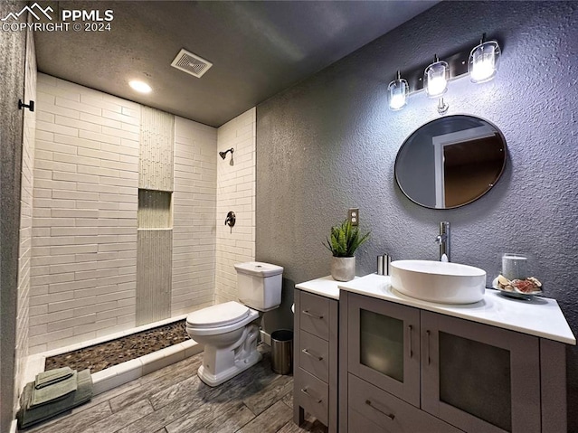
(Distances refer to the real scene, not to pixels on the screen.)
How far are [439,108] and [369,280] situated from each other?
1068 mm

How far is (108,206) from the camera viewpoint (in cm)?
229

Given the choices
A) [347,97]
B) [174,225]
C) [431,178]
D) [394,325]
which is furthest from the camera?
[174,225]

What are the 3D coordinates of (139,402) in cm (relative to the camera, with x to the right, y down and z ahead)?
(-101, 126, 156)

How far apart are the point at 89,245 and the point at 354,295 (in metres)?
2.44

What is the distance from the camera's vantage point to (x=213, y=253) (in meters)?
3.04

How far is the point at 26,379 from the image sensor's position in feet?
5.34

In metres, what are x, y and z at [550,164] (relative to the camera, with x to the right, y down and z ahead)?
(1.16, -0.23, 1.02)

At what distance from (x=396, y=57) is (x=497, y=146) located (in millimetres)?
851

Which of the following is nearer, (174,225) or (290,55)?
(290,55)

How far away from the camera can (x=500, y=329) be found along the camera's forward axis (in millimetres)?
783

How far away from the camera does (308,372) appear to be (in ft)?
4.44

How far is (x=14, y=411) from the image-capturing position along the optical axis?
1305mm

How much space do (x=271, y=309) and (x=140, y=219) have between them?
5.71 feet

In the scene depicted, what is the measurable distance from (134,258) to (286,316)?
1.71 m

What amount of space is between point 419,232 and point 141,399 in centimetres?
215

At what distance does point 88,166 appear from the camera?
218cm

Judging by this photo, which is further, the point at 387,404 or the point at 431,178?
the point at 431,178

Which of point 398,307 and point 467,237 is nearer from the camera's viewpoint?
point 398,307

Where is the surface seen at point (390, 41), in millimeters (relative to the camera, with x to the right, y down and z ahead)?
(675, -1170, 1536)

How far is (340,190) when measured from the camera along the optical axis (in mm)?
1760

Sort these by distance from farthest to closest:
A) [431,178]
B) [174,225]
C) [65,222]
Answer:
[174,225] > [65,222] > [431,178]

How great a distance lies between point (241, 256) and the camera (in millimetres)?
2663
